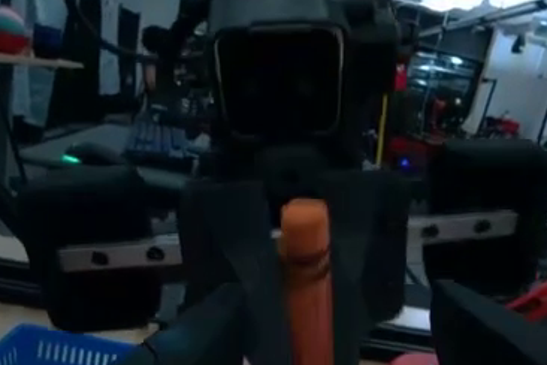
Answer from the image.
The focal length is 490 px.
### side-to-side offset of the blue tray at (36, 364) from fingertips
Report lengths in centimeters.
About 23 cm left, I think.

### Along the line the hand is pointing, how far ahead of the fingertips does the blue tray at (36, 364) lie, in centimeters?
Approx. 25 cm.

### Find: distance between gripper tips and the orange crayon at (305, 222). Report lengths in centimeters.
It measures 3 cm.

